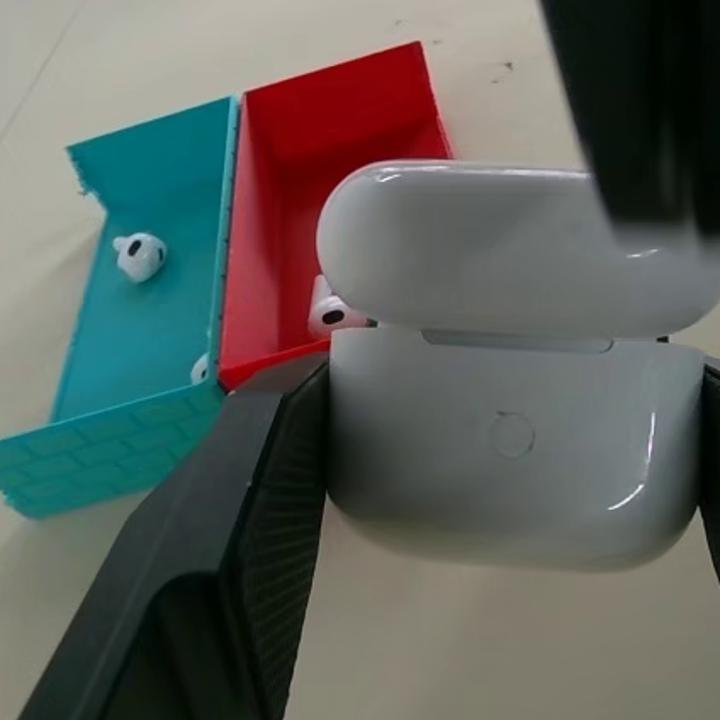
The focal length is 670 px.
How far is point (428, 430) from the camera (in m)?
0.085
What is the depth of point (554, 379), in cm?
8.5
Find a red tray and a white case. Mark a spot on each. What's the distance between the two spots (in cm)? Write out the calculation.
Red tray: pixel (286, 179), depth ≈ 32.0 cm
White case: pixel (515, 433), depth ≈ 8.4 cm
Offset in the image plane ≈ 12.5 cm
Depth offset = 32.0 - 8.4 = 23.6 cm
Total distance = sqrt(offset in the image plane^2 + depth offset^2) = sqrt(12.5^2 + 23.6^2) = 26.7 cm
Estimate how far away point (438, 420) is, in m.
0.085
